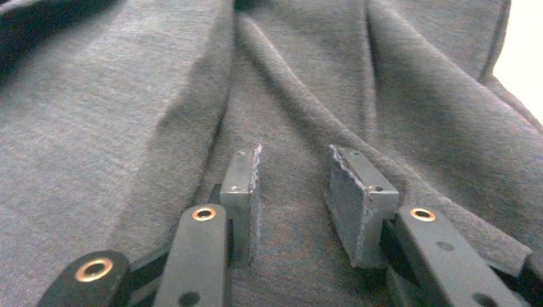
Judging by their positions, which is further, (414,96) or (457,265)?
(414,96)

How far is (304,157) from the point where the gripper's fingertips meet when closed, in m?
0.013

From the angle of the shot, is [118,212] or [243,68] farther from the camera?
[243,68]

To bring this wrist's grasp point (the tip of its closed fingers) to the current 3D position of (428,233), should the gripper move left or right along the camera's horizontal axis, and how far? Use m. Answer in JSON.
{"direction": "right", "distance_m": 0.027}

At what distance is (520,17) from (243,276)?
0.664 ft

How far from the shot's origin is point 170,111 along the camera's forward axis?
10.8cm

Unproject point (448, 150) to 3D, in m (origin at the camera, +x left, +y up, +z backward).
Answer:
(-0.073, 0.001, -0.113)

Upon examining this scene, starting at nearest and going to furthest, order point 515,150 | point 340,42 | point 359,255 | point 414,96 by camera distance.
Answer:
point 359,255 → point 515,150 → point 414,96 → point 340,42

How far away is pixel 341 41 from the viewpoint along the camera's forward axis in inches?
6.12

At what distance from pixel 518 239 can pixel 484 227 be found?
14mm

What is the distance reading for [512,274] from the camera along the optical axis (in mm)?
62

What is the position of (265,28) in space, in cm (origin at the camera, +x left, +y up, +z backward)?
(0.3, 7.6, -17.0)

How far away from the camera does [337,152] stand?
97 mm

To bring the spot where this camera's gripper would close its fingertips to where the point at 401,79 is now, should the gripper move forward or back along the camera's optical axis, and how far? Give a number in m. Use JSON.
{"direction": "forward", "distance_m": 0.022}

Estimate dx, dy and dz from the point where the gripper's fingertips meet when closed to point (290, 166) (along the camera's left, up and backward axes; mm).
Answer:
(0, 0, -10)

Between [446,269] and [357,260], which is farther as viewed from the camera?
[357,260]

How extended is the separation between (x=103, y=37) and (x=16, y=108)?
5.5 cm

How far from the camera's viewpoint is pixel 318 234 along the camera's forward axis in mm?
104

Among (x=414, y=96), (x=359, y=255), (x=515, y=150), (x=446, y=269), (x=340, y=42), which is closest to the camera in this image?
(x=446, y=269)

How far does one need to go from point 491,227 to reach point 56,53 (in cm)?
21.9

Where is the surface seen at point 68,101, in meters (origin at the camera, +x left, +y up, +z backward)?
(0.094, 0.024, -0.128)

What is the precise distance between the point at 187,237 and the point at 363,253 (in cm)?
4.7

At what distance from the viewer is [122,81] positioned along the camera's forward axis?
0.126 meters

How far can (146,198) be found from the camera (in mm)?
93

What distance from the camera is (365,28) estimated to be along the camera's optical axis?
152mm

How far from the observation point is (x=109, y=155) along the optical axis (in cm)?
10.4

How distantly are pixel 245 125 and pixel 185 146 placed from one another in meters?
0.037
